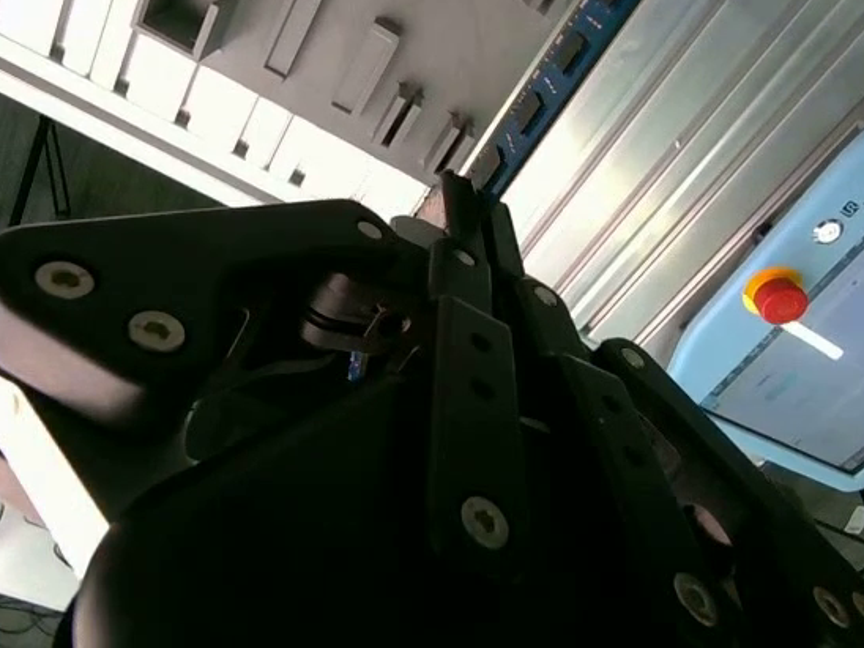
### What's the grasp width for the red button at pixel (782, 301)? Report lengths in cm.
The red button at pixel (782, 301) measures 3 cm across.

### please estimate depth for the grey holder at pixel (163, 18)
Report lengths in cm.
The distance from the camera to the grey holder at pixel (163, 18) is 34 cm.

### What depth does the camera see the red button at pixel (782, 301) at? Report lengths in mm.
The red button at pixel (782, 301) is at a depth of 385 mm.

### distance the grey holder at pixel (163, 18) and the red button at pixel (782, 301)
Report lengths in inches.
The actual distance between the grey holder at pixel (163, 18) and the red button at pixel (782, 301) is close to 16 in.

